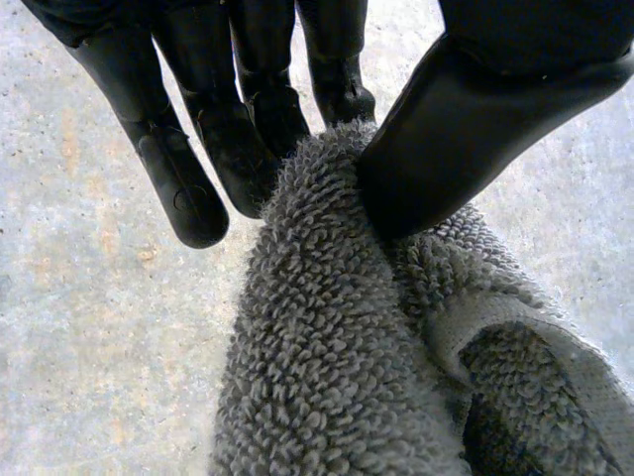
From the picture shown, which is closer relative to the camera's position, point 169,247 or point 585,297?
point 169,247

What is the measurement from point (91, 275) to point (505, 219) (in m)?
0.80

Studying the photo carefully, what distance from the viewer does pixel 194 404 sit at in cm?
61.0

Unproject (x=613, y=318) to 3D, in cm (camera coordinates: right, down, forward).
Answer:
(68.6, 18.0, 89.3)

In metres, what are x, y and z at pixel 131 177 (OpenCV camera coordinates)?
(-0.302, -0.104, 0.627)

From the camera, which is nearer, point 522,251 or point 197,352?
point 197,352

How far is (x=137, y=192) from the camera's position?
2.057 feet

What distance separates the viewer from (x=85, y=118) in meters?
0.62

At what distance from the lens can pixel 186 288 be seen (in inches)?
24.86

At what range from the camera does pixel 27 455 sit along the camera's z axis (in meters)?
0.54

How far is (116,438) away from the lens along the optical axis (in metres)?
0.57

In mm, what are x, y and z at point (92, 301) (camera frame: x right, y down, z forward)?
(-343, 92, 588)

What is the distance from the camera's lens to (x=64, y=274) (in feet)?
1.91

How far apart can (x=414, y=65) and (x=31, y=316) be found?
84.0cm

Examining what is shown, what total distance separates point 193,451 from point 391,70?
2.619 ft

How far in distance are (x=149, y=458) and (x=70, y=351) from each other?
0.20 meters

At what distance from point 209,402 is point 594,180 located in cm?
99.1

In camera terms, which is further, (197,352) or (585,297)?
(585,297)

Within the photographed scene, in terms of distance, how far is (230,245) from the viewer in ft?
2.17

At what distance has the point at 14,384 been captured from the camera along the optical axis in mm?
546

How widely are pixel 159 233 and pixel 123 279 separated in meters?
0.09
